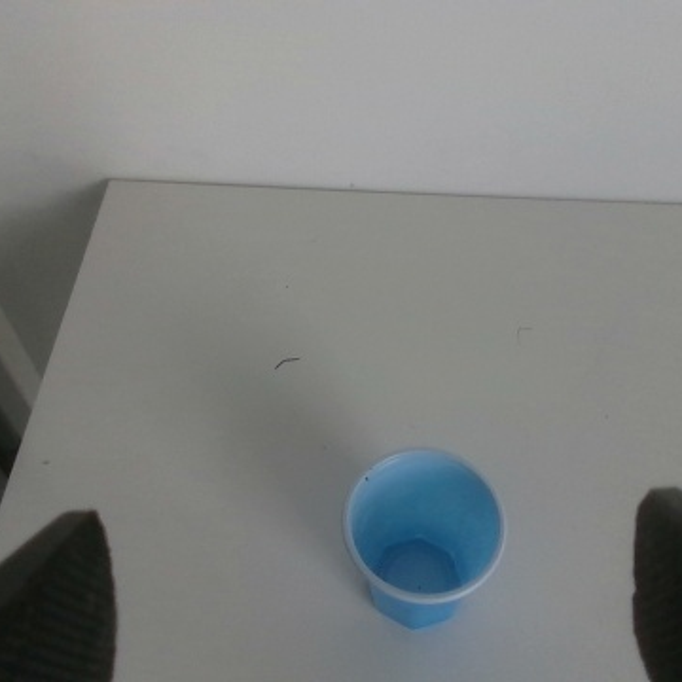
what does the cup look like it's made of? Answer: it looks like thin plastic.
Find: distance between gripper tips and the cup near (425, 537). Measure in millimetres. Answer: approx. 347 millimeters
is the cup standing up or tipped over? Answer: standing upright
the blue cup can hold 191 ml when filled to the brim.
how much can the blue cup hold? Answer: 191 ml
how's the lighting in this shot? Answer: it's fairly dim and soft, with a faint shadow on the table.
